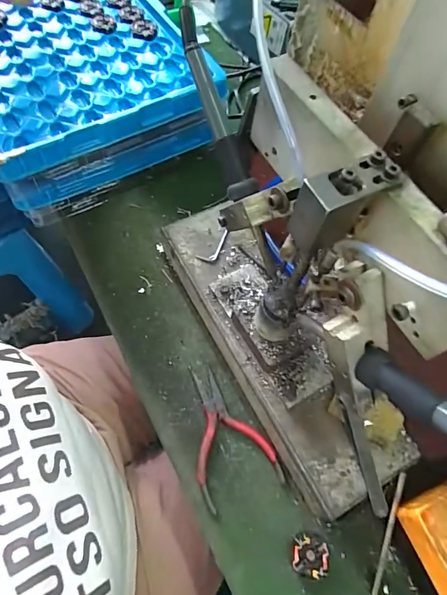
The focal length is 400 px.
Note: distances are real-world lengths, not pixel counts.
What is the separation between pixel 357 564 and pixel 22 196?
0.462m

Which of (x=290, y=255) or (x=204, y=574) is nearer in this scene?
(x=290, y=255)

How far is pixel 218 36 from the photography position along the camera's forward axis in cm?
64.3

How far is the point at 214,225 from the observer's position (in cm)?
42.4

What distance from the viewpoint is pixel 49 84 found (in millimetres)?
433

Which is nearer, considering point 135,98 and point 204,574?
point 135,98

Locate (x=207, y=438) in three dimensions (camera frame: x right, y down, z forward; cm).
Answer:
(-1.5, 12.5, 37.0)

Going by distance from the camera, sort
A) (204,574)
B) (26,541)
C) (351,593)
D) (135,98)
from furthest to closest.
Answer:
(204,574) > (135,98) > (351,593) > (26,541)

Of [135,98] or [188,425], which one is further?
[135,98]

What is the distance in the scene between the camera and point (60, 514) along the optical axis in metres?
0.280

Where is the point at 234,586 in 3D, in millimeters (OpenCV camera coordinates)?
(8, 226, 336)

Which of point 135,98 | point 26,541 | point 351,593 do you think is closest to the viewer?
point 26,541

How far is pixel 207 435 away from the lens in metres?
0.370

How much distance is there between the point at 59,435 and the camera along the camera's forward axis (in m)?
0.318

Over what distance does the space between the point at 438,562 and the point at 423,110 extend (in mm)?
301

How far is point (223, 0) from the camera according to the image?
670 mm

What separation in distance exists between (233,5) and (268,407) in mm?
657

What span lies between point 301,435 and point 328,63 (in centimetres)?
28.2

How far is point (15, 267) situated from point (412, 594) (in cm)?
84.5

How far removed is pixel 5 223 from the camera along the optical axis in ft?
2.514

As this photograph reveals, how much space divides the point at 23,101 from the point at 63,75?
0.060 m

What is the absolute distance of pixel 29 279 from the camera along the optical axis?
0.903 meters

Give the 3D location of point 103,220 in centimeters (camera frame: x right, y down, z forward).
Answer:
(-14.5, -9.4, 46.6)
